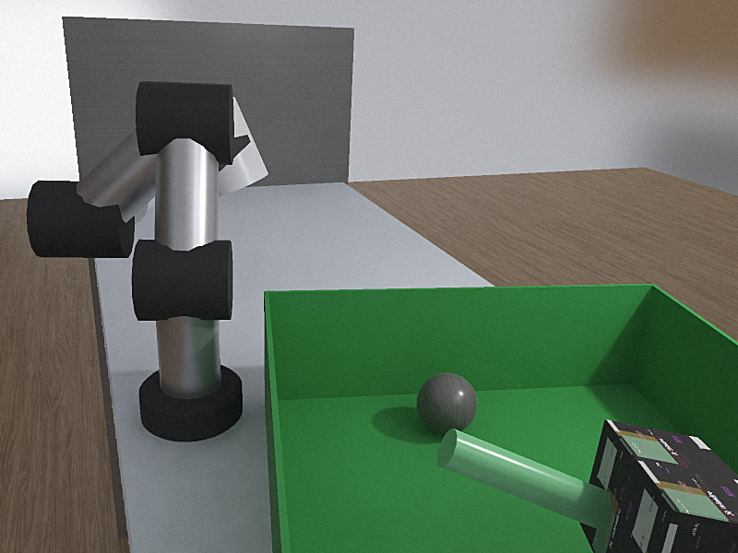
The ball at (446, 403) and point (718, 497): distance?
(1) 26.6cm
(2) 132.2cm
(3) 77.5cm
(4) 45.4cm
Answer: (1)
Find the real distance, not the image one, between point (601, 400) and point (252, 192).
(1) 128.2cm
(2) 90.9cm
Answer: (2)
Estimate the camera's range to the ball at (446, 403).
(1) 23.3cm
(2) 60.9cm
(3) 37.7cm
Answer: (2)
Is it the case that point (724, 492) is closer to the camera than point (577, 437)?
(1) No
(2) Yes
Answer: (2)
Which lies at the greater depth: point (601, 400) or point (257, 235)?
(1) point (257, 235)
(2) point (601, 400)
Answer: (1)
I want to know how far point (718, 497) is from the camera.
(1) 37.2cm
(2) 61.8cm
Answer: (1)
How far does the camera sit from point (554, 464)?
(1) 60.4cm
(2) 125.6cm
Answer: (1)
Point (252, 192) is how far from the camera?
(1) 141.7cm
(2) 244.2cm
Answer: (1)
